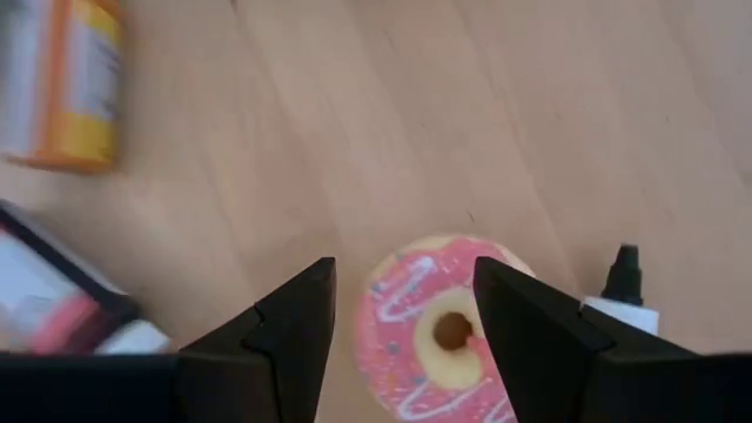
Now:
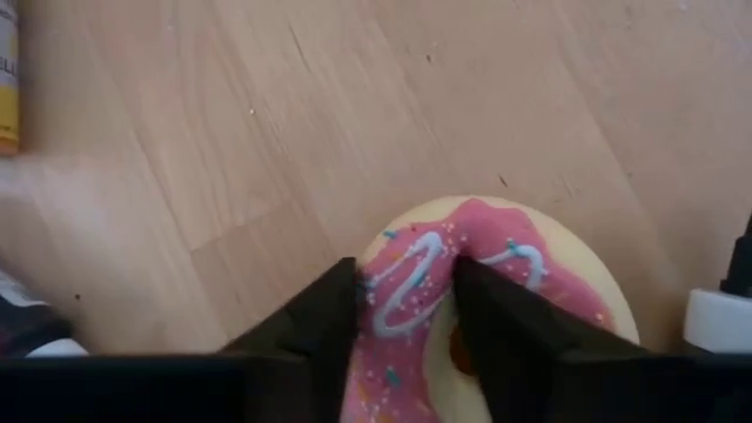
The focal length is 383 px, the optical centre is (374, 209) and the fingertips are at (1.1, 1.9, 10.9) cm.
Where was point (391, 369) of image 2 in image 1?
[394, 343]
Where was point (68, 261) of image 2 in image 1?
[140, 259]
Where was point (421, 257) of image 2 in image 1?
[417, 272]
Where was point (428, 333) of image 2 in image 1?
[417, 321]
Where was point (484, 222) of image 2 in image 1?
[468, 252]
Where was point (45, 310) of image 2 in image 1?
[126, 298]
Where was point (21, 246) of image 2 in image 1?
[100, 244]
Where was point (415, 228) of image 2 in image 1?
[416, 253]
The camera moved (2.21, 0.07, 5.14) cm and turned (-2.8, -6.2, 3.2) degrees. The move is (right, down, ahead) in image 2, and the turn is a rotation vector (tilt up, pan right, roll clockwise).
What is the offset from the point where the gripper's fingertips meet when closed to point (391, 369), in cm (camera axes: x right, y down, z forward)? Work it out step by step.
Match in image 1: (394, 343)
Lens distortion: small
Without the rotation = (394, 343) rotated by (2.8, 6.2, -3.2) degrees = (442, 321)
Shift in x = 442 - 391 = 51 px
Pixels from centre = 442 - 374 = 68 px
Depth = (focal length × move right - pixels from centre × move ahead) / shift = (383 × 2.21 - 68 × 5.14) / 51 = (846.43 - 349.52) / 51 = 496.91 / 51 = 9.7 cm
Right of the camera = (x - centre x) × depth / focal length = (391 - 374) × 9.7 / 383 = 0.4 cm
Down from the camera = (y - centre y) × depth / focal length = (369 - 209) × 9.7 / 383 = 4.1 cm
From the fingertips = (right, down, depth) - fingertips = (0.4, 4.1, 9.7) - (1.1, 1.9, 10.9) = (-0.7, 2.2, -1.2) cm
Would closing now pinch that exact spot? maybe
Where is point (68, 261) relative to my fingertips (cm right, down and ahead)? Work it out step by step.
Match in image 1: (140, 259)
Lens distortion: small
Without the rotation = (140, 259) rotated by (2.8, 6.2, -3.2) degrees = (197, 249)
Shift in x = 197 - 68 = 129 px
Pixels from centre = 197 - 374 = -177 px
Depth = (focal length × move right - pixels from centre × move ahead) / shift = (383 × 2.21 - (-177) × 5.14) / 129 = (846.43 - (-909.78)) / 129 = 1756.21 / 129 = 13.6 cm
Right of the camera = (x - centre x) × depth / focal length = (68 - 374) × 13.6 / 383 = -10.9 cm
Down from the camera = (y - centre y) × depth / focal length = (261 - 209) × 13.6 / 383 = 1.8 cm
From the fingertips = (right, down, depth) - fingertips = (-10.9, 1.8, 13.6) - (1.1, 1.9, 10.9) = (-12.0, -0.1, 2.7) cm
Would closing now pinch that exact spot? no
